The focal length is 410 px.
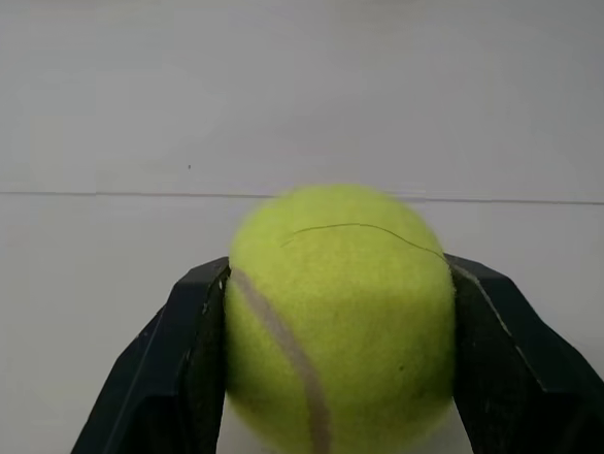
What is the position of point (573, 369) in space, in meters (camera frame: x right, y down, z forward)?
(0.040, 0.021, 0.061)

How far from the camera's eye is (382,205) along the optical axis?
0.09 metres

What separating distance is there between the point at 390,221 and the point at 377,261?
0.042 feet

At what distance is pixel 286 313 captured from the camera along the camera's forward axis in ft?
0.23

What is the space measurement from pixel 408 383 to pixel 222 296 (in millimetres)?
39

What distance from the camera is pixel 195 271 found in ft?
0.27

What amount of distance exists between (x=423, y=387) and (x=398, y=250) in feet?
0.08

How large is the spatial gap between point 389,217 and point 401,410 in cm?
3.7

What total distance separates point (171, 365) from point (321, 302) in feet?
0.09

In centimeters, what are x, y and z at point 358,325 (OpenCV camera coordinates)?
(1.0, 1.7, 7.0)

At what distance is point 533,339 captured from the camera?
0.06 metres

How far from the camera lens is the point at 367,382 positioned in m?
0.07

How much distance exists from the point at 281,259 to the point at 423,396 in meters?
0.04

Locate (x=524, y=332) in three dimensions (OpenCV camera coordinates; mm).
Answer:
(35, 17, 65)

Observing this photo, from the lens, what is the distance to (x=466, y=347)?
3.02 inches

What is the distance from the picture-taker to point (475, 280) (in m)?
0.08

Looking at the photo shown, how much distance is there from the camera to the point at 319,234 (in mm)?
80

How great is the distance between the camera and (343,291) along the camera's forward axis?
72 mm
